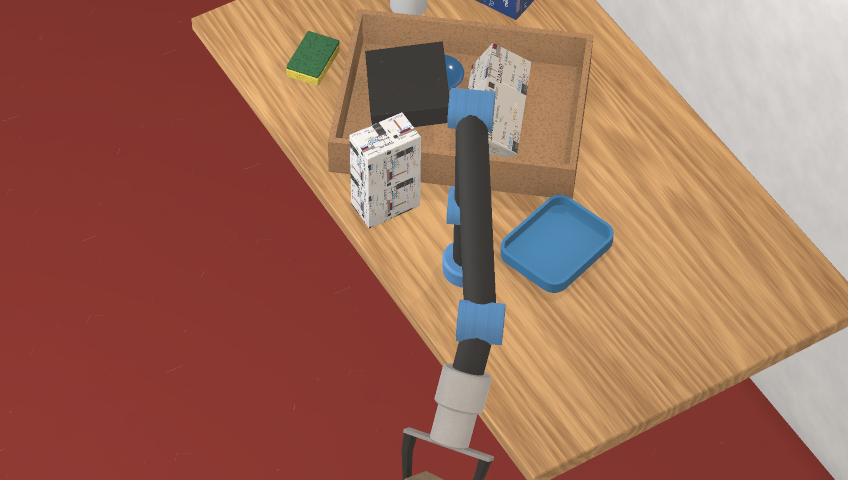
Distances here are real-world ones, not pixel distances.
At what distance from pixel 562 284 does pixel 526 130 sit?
336 millimetres

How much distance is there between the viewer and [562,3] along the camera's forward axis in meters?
4.093

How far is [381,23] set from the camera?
3.981 m

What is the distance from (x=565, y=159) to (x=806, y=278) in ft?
1.454

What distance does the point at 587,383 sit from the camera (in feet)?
11.784

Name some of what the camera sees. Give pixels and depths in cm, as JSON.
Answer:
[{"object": "tray", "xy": [556, 243], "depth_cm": 375.7}, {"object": "box", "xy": [385, 170], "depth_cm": 368.7}]

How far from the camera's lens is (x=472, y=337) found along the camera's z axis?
324.4 centimetres

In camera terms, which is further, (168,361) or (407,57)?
(168,361)

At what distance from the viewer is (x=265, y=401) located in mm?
4571

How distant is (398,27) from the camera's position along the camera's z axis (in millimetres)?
3983

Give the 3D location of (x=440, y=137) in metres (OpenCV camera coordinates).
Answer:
(0.027, -0.169, 3.894)

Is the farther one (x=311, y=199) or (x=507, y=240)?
(x=311, y=199)

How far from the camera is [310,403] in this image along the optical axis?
4.569 metres

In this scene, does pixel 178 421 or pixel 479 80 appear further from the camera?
pixel 178 421

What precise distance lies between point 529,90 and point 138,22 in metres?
1.495

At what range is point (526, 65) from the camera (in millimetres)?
3909

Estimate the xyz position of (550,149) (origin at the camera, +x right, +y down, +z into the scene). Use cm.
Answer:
(20.8, -14.9, 388.0)

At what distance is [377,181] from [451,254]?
0.163 m
